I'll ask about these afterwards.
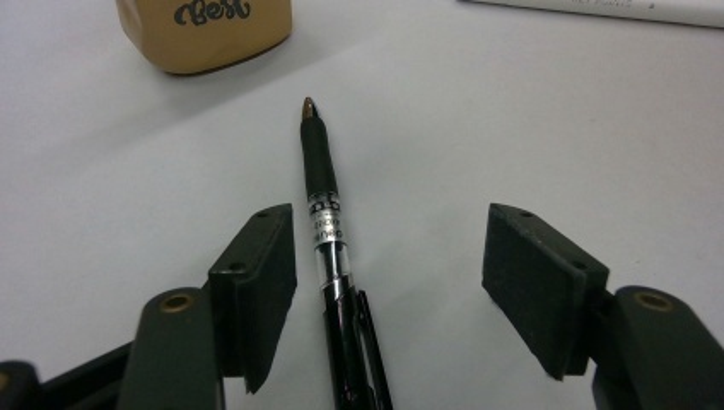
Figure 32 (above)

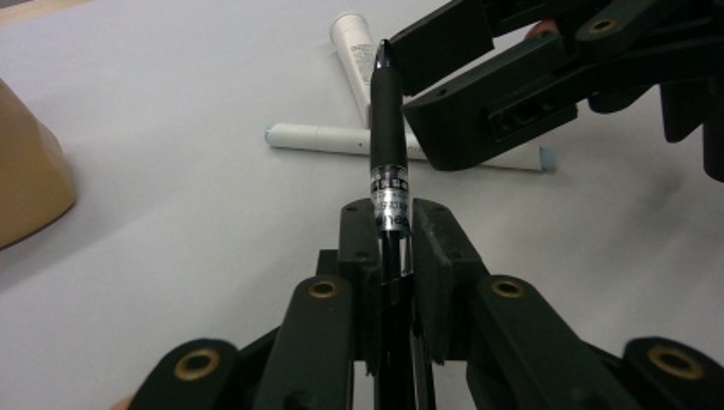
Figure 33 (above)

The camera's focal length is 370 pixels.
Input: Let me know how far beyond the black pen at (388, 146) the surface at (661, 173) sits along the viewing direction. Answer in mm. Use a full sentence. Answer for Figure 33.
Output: The depth of the surface at (661, 173) minus the depth of the black pen at (388, 146) comes out to 94 millimeters.
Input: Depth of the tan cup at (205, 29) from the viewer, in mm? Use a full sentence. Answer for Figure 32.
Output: The camera sees the tan cup at (205, 29) at a depth of 167 millimeters.
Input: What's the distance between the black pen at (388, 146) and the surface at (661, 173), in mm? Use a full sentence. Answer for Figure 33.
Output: Between the black pen at (388, 146) and the surface at (661, 173), the distance is 177 millimeters.
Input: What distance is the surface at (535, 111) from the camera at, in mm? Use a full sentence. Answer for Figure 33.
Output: Looking through the camera, the surface at (535, 111) is about 84 millimeters away.
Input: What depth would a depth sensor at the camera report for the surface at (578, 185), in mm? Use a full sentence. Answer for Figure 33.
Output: The distance between the lens and the surface at (578, 185) is 187 millimeters.
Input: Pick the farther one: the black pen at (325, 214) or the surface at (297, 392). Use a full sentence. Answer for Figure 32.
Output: Between the black pen at (325, 214) and the surface at (297, 392), the more distant from the lens is the black pen at (325, 214).
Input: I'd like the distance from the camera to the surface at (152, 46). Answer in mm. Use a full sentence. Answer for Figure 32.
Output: The distance between the lens and the surface at (152, 46) is 169 millimeters.
